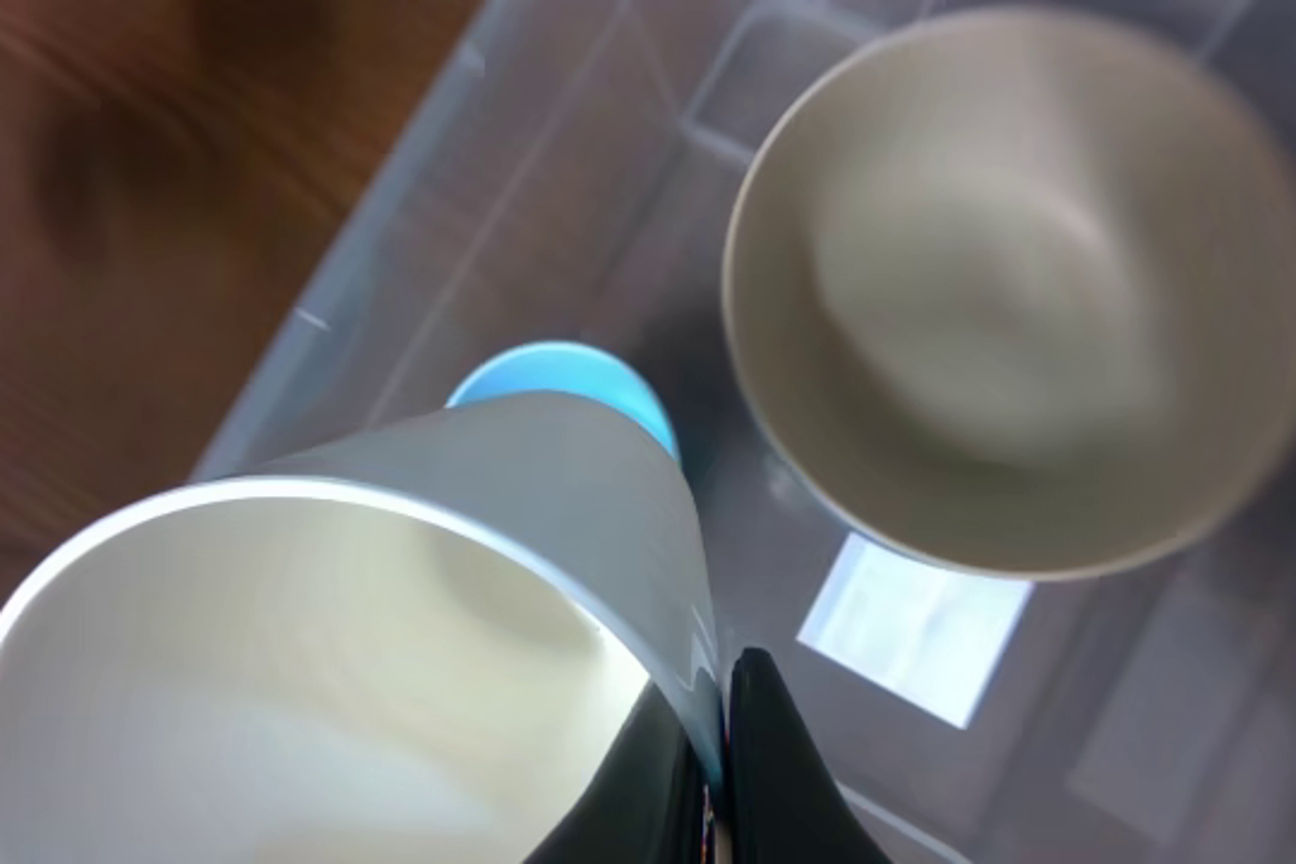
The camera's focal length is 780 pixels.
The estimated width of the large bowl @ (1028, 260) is 0.17 metres.
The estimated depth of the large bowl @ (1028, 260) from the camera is 0.28 metres.
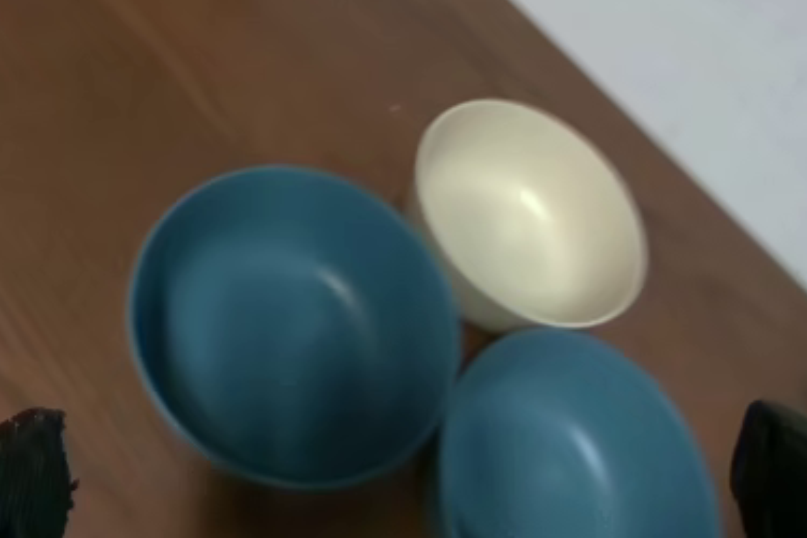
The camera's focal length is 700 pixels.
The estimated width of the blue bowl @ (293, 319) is 0.17 metres.
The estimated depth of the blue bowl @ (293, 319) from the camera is 0.41 metres.
